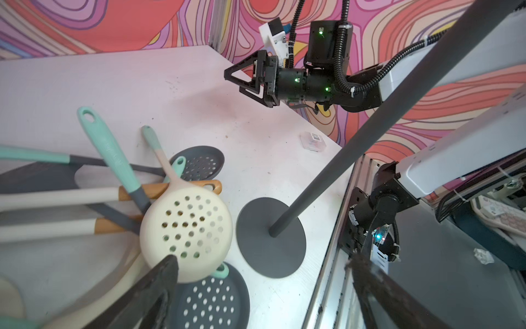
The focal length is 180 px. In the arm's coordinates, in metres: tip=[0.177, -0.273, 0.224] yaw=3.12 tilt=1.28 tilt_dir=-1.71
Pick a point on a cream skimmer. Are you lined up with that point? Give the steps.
Cream skimmer: at (188, 224)
Going straight down, the gripper lands at: (202, 322)
Error right in the image ≈ -0.045 m
Error up in the image ≈ 0.068 m
Image right, in the arm's axes = (cos(yaw), sin(yaw)) = (cos(3.12), sin(3.12)) = (-1.000, 0.022)
Image up, in the arm's axes = (-sin(yaw), cos(yaw)) = (-0.022, -1.000)
Move = error right × image right + error up × image up = -0.045 × (-1.000, 0.022) + 0.068 × (-0.022, -1.000) = (0.044, -0.069) m
New position = tip + move = (0.177, -0.273) + (0.044, -0.069) = (0.221, -0.342) m
Length of the move = √(0.044² + (-0.069)²) = 0.082 m
Lined up (within 0.02 m)? 0.082 ≥ 0.02, so no
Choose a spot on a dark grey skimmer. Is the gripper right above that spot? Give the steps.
Dark grey skimmer: at (210, 302)
Going straight down, the gripper lands at: (202, 322)
Error right in the image ≈ 0.008 m
Error up in the image ≈ 0.020 m
Image right, in the arm's axes = (cos(yaw), sin(yaw)) = (cos(3.12), sin(3.12)) = (-1.000, 0.022)
Image up, in the arm's axes = (-sin(yaw), cos(yaw)) = (-0.022, -1.000)
Move = error right × image right + error up × image up = 0.008 × (-1.000, 0.022) + 0.020 × (-0.022, -1.000) = (-0.008, -0.020) m
New position = tip + move = (0.177, -0.273) + (-0.008, -0.020) = (0.169, -0.293) m
Length of the move = √((-0.008)² + (-0.020)²) = 0.022 m
Lined up (within 0.02 m)? 0.022 ≥ 0.02, so no
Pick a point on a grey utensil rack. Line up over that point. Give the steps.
Grey utensil rack: at (342, 159)
Going straight down, the gripper lands at: (202, 322)
Error right in the image ≈ 0.089 m
Error up in the image ≈ 0.107 m
Image right, in the arm's axes = (cos(yaw), sin(yaw)) = (cos(3.12), sin(3.12)) = (-1.000, 0.022)
Image up, in the arm's axes = (-sin(yaw), cos(yaw)) = (-0.022, -1.000)
Move = error right × image right + error up × image up = 0.089 × (-1.000, 0.022) + 0.107 × (-0.022, -1.000) = (-0.091, -0.105) m
New position = tip + move = (0.177, -0.273) + (-0.091, -0.105) = (0.086, -0.378) m
Length of the move = √((-0.091)² + (-0.105)²) = 0.139 m
Lined up before the move (within 0.02 m)? 0.139 ≥ 0.02, so no
